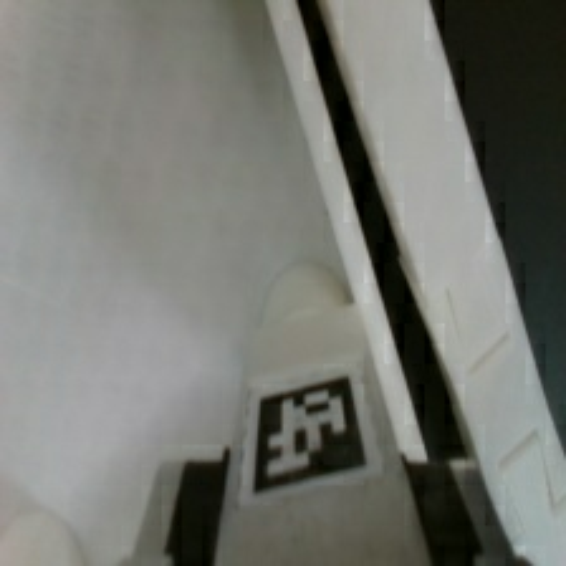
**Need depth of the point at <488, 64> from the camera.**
0.122 meters

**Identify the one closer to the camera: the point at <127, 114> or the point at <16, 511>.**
The point at <127, 114>

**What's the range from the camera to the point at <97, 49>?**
0.122 meters

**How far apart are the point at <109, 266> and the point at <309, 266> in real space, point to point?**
0.067 meters

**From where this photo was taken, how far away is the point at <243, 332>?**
0.137 meters

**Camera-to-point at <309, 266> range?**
0.132 meters

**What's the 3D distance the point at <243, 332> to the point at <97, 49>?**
0.067 meters

